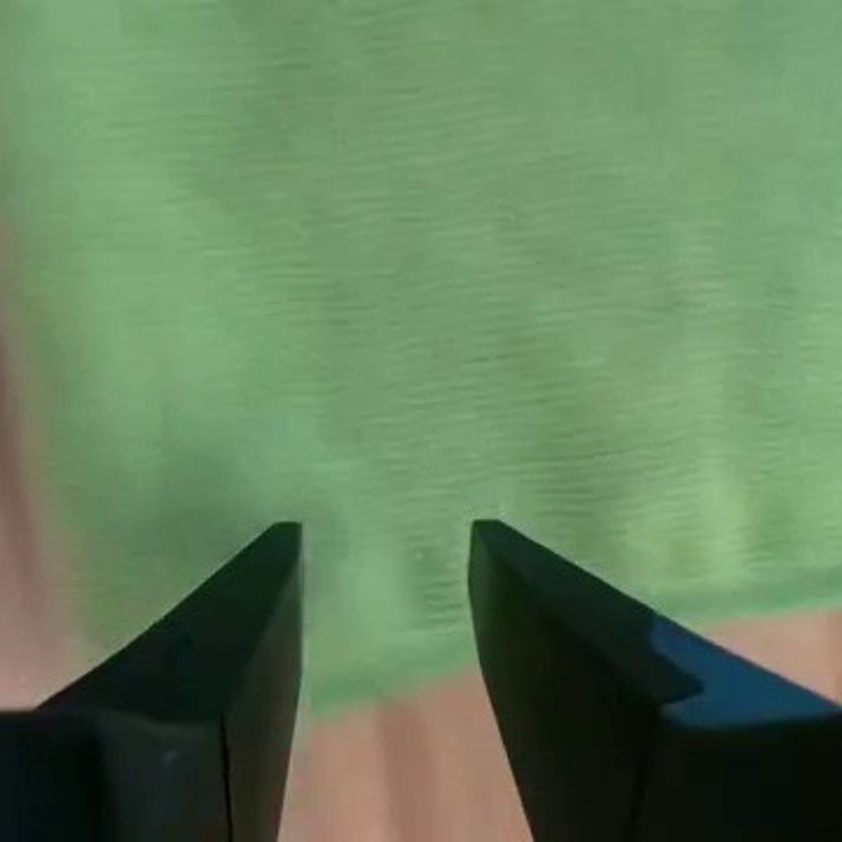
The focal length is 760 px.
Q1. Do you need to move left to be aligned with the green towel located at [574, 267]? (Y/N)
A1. N

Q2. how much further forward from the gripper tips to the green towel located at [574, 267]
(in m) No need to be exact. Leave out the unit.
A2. 0.02

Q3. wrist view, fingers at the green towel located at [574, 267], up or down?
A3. up

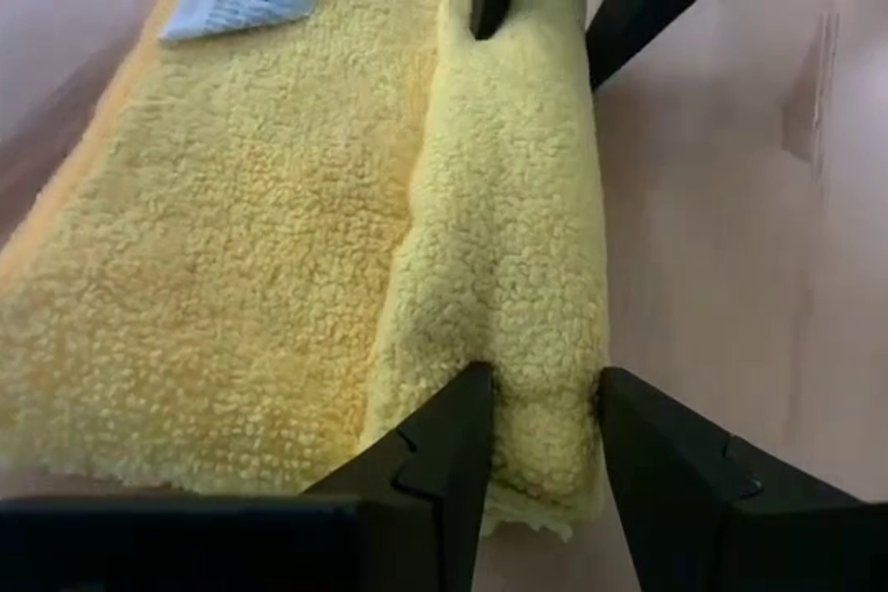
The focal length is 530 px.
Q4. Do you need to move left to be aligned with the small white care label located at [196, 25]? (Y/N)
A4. Y

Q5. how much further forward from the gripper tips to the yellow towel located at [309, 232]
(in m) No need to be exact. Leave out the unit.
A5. 0.02

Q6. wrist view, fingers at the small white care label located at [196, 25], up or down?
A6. up

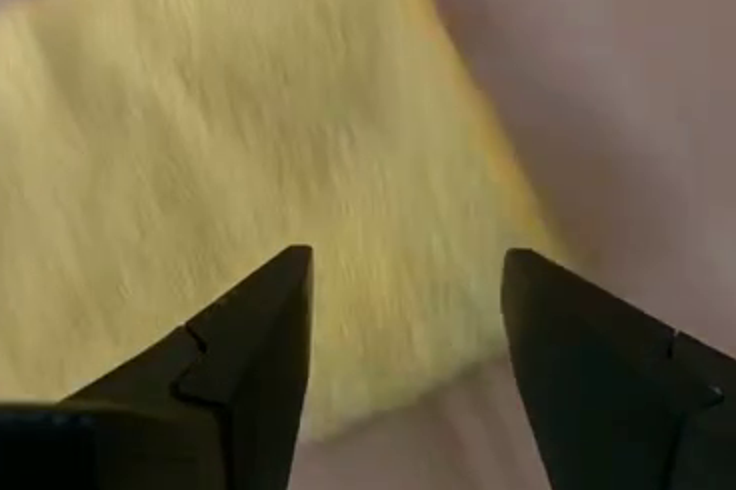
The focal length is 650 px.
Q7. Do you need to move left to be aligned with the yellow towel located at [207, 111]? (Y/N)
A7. Y

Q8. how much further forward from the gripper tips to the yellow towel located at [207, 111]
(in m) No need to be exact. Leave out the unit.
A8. 0.07

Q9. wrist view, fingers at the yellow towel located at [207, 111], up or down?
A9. up

